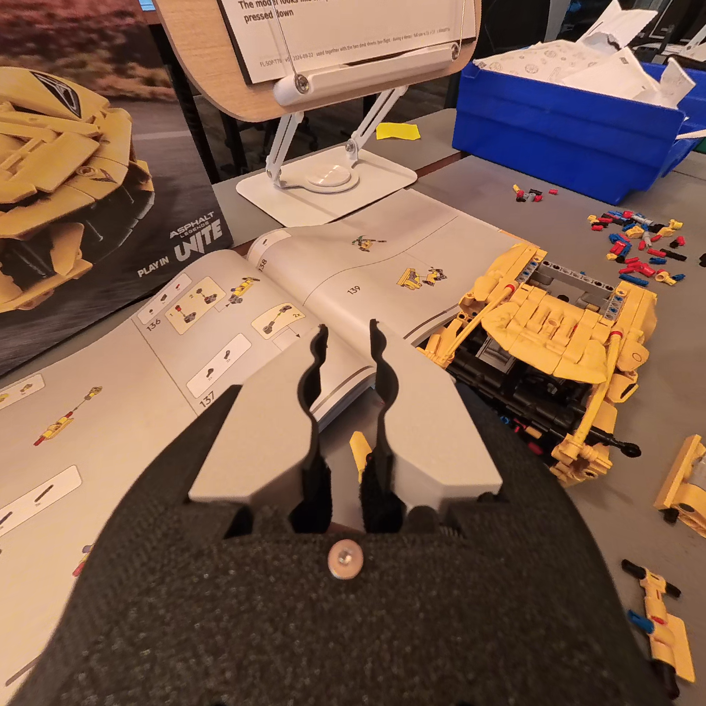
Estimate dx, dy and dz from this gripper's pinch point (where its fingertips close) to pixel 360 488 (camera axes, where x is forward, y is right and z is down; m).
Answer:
(0.031, 0.004, 0.099)

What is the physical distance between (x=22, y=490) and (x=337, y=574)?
0.794ft

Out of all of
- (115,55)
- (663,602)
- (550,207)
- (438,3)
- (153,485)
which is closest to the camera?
(153,485)

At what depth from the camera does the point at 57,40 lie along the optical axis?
0.176 metres

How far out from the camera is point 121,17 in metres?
0.191

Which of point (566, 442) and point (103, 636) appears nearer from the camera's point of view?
point (103, 636)

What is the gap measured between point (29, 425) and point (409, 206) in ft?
1.383

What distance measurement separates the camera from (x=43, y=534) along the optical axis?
166 millimetres

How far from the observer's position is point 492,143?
1.480 ft

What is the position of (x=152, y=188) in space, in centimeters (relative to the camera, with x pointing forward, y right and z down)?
(24.7, -16.7, -13.7)

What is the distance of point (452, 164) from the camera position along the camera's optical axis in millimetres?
463

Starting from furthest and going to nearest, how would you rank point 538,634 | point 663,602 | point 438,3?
1. point 438,3
2. point 663,602
3. point 538,634

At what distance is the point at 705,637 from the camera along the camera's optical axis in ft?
0.473

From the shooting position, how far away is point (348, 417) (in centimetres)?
21.3

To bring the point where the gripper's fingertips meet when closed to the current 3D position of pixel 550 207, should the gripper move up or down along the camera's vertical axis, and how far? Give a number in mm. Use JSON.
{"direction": "up", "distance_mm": 175}

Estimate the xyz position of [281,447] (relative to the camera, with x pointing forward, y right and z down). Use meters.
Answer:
(0.074, -0.018, 0.023)

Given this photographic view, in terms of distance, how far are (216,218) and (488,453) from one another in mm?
328

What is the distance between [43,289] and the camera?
22.2 centimetres

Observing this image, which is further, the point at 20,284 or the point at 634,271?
the point at 634,271

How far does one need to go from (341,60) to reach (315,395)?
1.015ft

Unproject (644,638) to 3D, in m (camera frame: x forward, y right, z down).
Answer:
(0.144, 0.141, 0.139)

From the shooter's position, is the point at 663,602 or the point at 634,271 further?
the point at 634,271

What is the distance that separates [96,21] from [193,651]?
31.7cm

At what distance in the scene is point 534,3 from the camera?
1.033m

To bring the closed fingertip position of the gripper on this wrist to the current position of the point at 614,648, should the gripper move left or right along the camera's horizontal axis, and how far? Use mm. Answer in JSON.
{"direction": "right", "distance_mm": 38}

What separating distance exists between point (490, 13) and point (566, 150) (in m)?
0.966

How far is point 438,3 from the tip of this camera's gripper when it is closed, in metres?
0.372
